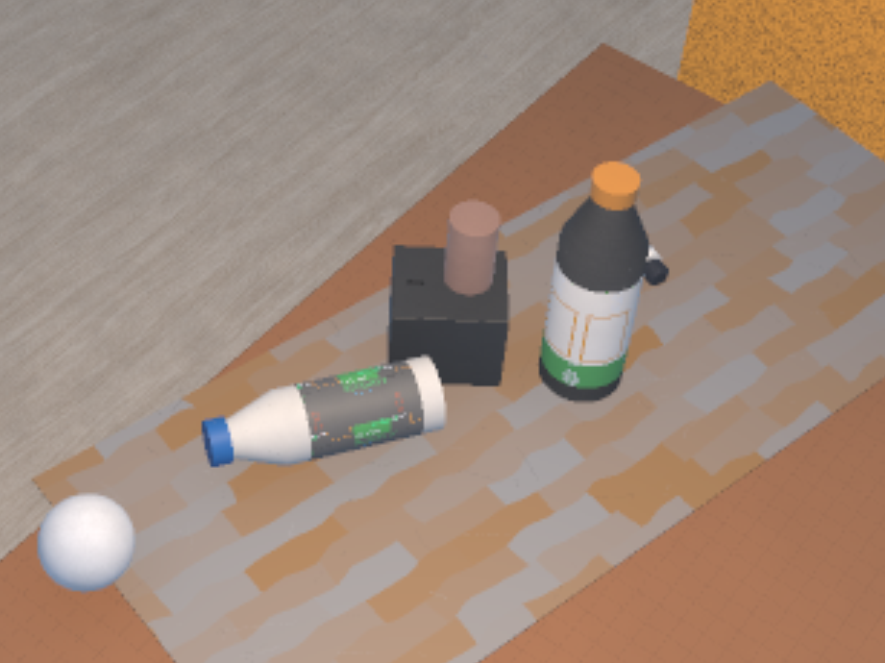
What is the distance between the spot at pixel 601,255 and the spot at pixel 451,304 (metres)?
about 0.115m
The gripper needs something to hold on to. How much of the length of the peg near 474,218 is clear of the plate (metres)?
about 0.054m
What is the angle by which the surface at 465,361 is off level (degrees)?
about 90°
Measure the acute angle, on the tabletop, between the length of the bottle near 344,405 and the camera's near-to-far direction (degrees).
about 66°
